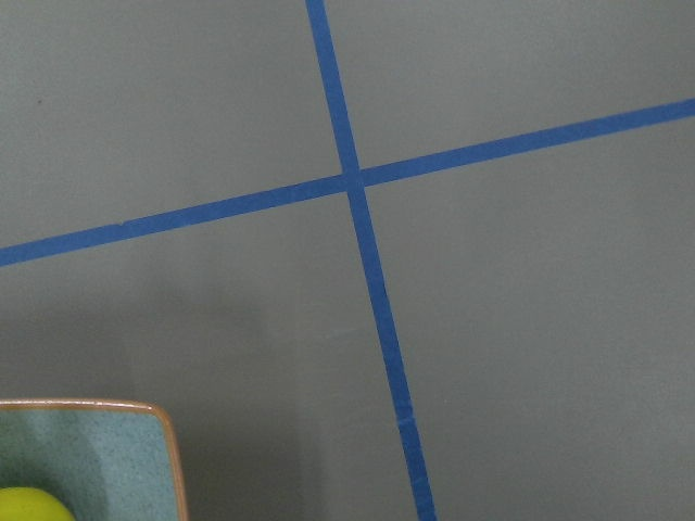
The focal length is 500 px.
Can you tell how far the spot at (154, 445) is from the camera, in mm? Leave out the unit.
221
What's the distance from my viewpoint to the spot at (190, 29), in mm? Leave out the unit.
290
What is the distance between the spot at (387, 228) and the spot at (190, 29), measured point to point, in mm? Leave out the unit.
161
At what distance from the camera does the spot at (37, 427) appear, in mm? Leave out the unit.
229
Roughly how far is the spot at (551, 145) from the spot at (153, 74) in the actual scene, in mm? Leave out the unit.
231
Find the distance between the spot at (387, 228) and the camera. (Unit: mm) Leave out the unit.
287
The spot at (153, 74): less than 700 mm from camera? Reply YES or NO.
YES.
